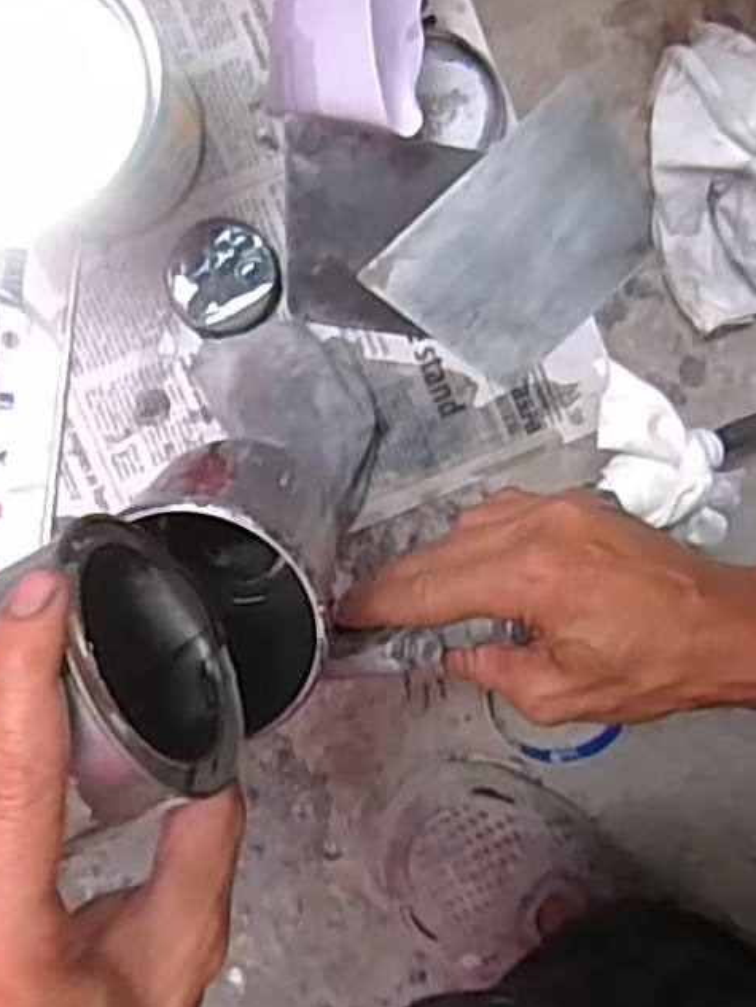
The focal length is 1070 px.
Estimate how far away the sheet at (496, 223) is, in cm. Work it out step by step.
Edges: (413, 327), (618, 132)
Real size ≈ 14.5 cm
Apparent size = √((618 − 413)² + (327 − 132)²) = 283 px
Depth = focal length × real size ÷ apparent size = 1070 × 14.5 ÷ 283 = 54.8 cm
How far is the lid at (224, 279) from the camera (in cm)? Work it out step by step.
Edges: (221, 216), (221, 341)
Real size ≈ 6.4 cm
Apparent size = 341 − 216 = 125 px
Depth = focal length × real size ÷ apparent size = 1070 × 6.4 ÷ 125 = 54.8 cm
